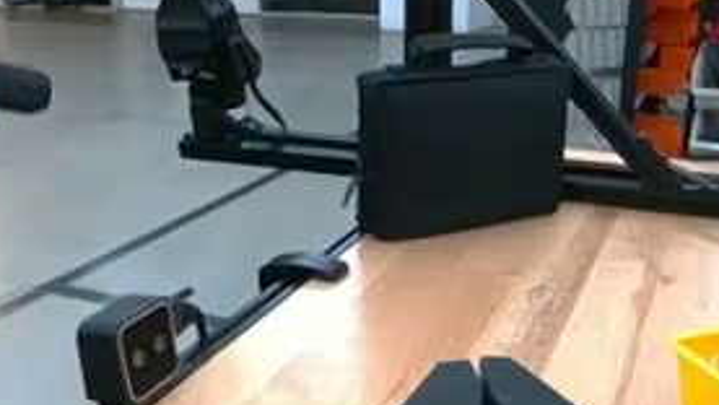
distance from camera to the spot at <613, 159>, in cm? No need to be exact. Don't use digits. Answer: Eighty centimetres
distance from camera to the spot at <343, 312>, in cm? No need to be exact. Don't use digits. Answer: Fifty-six centimetres
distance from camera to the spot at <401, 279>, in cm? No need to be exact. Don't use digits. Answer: Sixty-one centimetres
